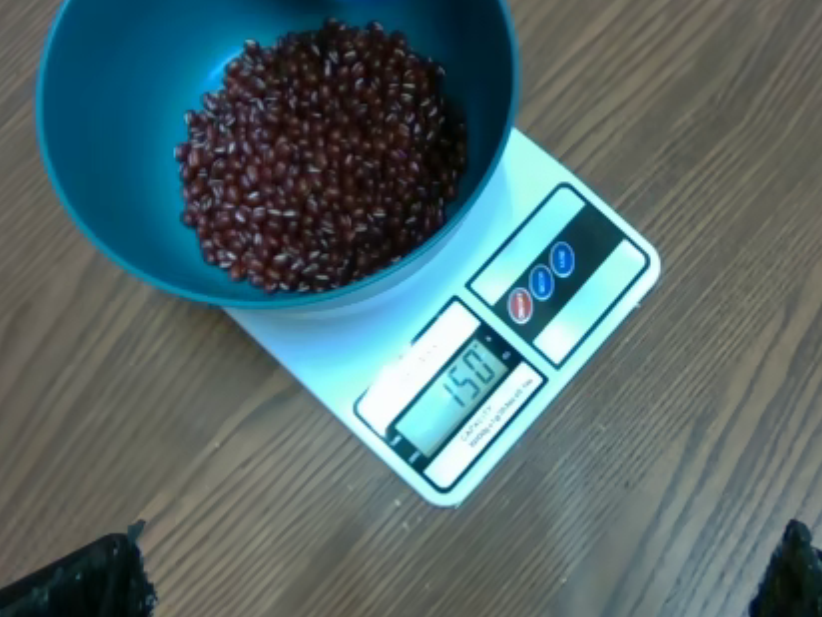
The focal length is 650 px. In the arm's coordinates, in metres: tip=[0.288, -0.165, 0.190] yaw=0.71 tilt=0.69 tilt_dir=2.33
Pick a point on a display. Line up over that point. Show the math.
Display: at (455, 392)
Where the gripper would land: (478, 520)
Gap right in the picture ≈ -0.010 m
Gap up in the picture ≈ 0.055 m
Picture right, in the arm's axes = (cos(yaw), sin(yaw)) = (cos(0.71), sin(0.71)) = (0.758, 0.652)
Picture up, in the arm's axes = (-sin(yaw), cos(yaw)) = (-0.652, 0.758)
Move = gap right × picture right + gap up × picture up = -0.010 × (0.758, 0.652) + 0.055 × (-0.652, 0.758) = (-0.043, 0.035) m
Target = tip + move = (0.288, -0.165) + (-0.043, 0.035) = (0.245, -0.130) m
Length of the move = √((-0.043)² + 0.035²) = 0.055 m
Lined up before the move (within 0.02 m)? 0.055 ≥ 0.02, so no
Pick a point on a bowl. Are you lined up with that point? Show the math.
Bowl: at (146, 38)
Where the gripper would land: (478, 520)
Gap right in the picture ≈ -0.133 m
Gap up in the picture ≈ 0.188 m
Picture right, in the arm's axes = (cos(yaw), sin(yaw)) = (cos(0.71), sin(0.71)) = (0.758, 0.652)
Picture up, in the arm's axes = (-sin(yaw), cos(yaw)) = (-0.652, 0.758)
Move = gap right × picture right + gap up × picture up = -0.133 × (0.758, 0.652) + 0.188 × (-0.652, 0.758) = (-0.223, 0.056) m
Target = tip + move = (0.288, -0.165) + (-0.223, 0.056) = (0.065, -0.109) m
Length of the move = √((-0.223)² + 0.056²) = 0.230 m
Lined up (within 0.02 m)? 0.230 ≥ 0.02, so no
